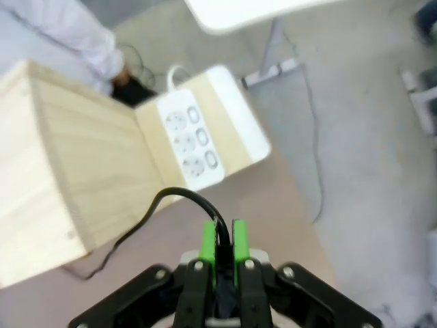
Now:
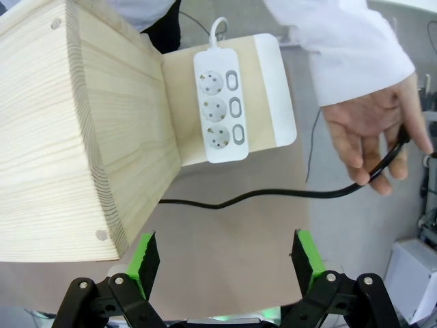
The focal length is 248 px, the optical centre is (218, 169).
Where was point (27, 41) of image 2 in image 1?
[9, 108]
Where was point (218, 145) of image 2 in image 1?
[198, 174]
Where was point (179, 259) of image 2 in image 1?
hidden
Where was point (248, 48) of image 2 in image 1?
[204, 85]
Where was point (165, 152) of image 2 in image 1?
[145, 188]
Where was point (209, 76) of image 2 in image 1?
[175, 117]
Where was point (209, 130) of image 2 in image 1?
[185, 163]
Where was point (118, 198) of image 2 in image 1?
[85, 210]
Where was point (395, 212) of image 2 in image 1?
[420, 203]
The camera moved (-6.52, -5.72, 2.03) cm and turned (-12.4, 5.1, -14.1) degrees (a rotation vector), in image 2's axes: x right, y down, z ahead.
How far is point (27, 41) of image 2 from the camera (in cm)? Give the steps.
In image 1: (9, 108)
Lens distortion: too large to triangulate
Depth ~ 11.5 cm
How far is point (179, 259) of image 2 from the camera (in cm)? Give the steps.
In image 1: hidden, so can't triangulate
Depth ~ 52.9 cm
